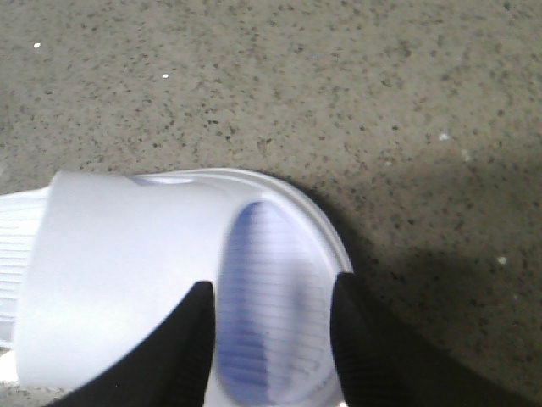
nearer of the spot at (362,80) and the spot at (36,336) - The spot at (36,336).
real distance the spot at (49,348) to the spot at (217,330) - 0.06 m.
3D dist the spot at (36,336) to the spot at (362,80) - 0.17 m.
